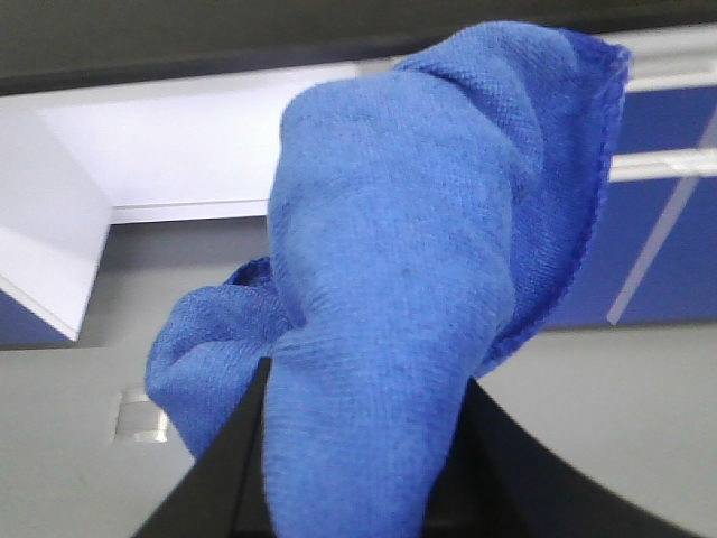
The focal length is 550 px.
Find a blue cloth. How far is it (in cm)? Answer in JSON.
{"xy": [437, 195], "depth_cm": 10.9}
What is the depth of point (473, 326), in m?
0.097
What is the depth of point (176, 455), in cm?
112.8
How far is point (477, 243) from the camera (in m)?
0.106
